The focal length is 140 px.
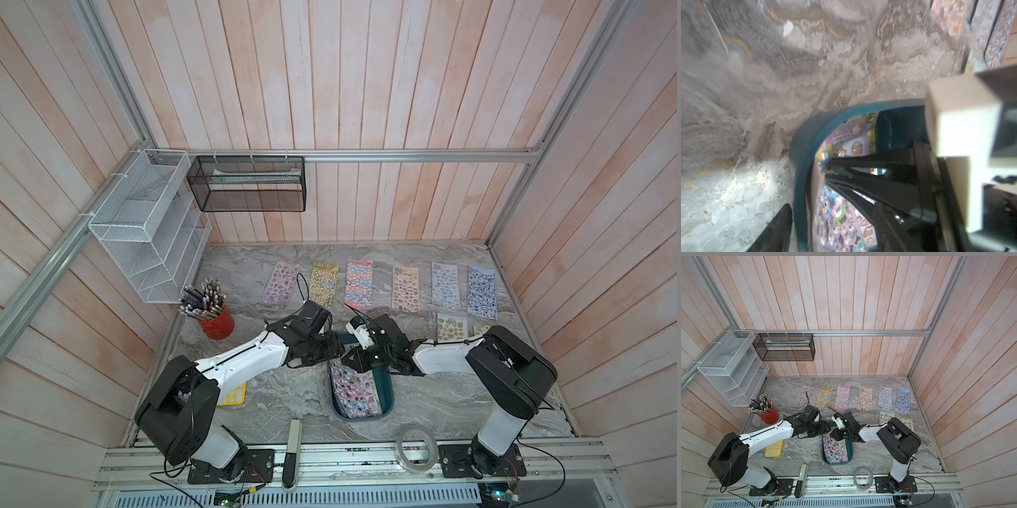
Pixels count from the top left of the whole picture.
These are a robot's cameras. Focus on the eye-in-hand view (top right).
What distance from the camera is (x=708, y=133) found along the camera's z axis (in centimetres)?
9.3

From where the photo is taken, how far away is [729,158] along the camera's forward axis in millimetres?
103

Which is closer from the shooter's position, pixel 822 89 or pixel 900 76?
pixel 822 89

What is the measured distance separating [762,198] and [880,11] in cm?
22.4

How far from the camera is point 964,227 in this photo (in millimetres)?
102

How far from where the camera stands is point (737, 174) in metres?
0.109

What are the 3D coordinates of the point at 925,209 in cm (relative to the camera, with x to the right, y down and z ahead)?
(5.5, 5.7, 10.9)

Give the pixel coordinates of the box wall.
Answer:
(800, 152)

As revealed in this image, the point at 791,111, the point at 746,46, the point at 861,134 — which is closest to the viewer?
the point at 746,46

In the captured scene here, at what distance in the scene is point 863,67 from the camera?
16.8 cm

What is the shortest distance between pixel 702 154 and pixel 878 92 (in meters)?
0.185

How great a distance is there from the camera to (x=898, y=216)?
116 mm

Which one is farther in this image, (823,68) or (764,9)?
(823,68)

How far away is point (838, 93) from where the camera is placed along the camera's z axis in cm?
15.4

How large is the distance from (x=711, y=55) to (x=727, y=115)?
0.131ft

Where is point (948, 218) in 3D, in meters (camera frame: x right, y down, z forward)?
(0.070, 0.061, 0.108)

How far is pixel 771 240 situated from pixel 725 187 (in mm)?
81

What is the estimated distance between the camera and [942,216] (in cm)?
10.9
